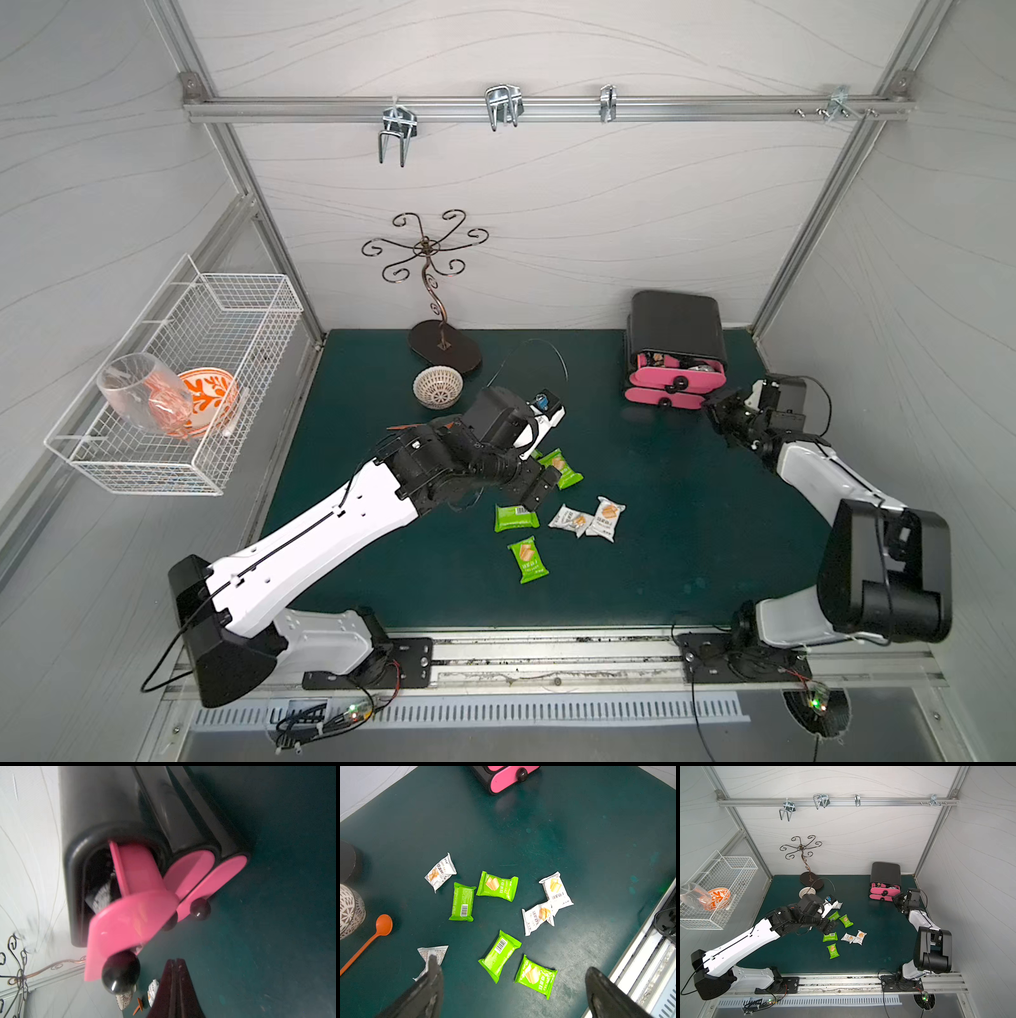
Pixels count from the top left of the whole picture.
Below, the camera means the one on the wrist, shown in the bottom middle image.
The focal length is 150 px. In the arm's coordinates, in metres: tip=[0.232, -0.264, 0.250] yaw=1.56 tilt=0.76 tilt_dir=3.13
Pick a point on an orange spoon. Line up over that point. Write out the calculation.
Orange spoon: at (358, 953)
Spot straight below the gripper: (515, 948)
Gap right in the image ≈ -0.326 m
Gap up in the image ≈ -0.007 m
Image right, in the arm's axes = (cos(yaw), sin(yaw)) = (cos(1.56), sin(1.56)) = (0.011, 1.000)
Image up, in the arm's axes = (-sin(yaw), cos(yaw)) = (-1.000, 0.011)
Move = gap right * image right + gap up * image up = -0.326 * (0.011, 1.000) + (-0.007) * (-1.000, 0.011) = (0.003, -0.326) m
Target = tip + move = (0.232, -0.264) + (0.003, -0.326) = (0.235, -0.590) m
Distance to move = sqrt(0.003^2 + (-0.326)^2) = 0.326 m
Lined up before moving (within 0.02 m)? 0.326 >= 0.02, so no
